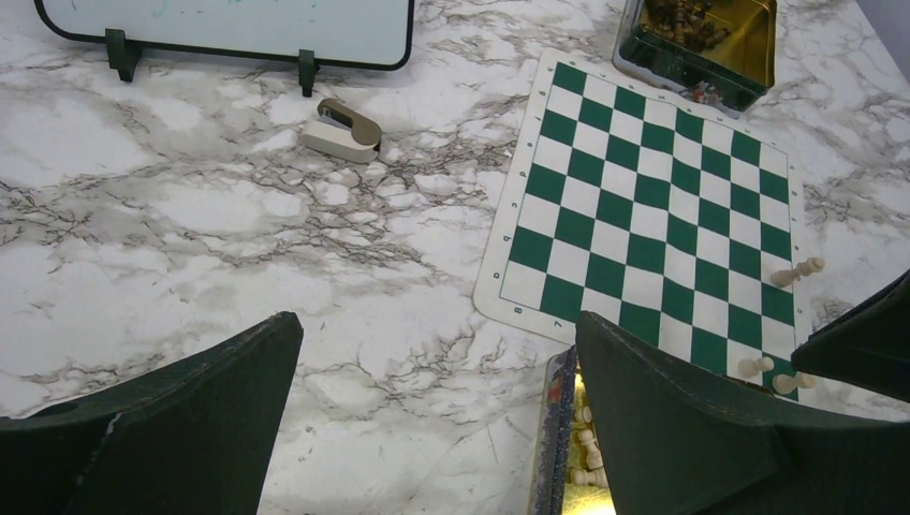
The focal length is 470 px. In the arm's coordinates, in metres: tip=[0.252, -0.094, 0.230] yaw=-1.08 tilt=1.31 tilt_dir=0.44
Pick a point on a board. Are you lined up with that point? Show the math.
Board: at (643, 204)
Spot straight below the gripper: (384, 410)
Error right in the picture ≈ 0.245 m
Error up in the picture ≈ 0.205 m
Picture right, in the arm's axes = (cos(yaw), sin(yaw)) = (cos(-1.08), sin(-1.08)) = (0.471, -0.882)
Picture up, in the arm's axes = (-sin(yaw), cos(yaw)) = (0.882, 0.471)
Move = error right × picture right + error up × picture up = 0.245 × (0.471, -0.882) + 0.205 × (0.882, 0.471) = (0.296, -0.120) m
Target = tip + move = (0.252, -0.094) + (0.296, -0.120) = (0.548, -0.214) m
Length of the move = √(0.296² + (-0.120)²) = 0.319 m
Lined up (within 0.02 m)? 0.319 ≥ 0.02, so no
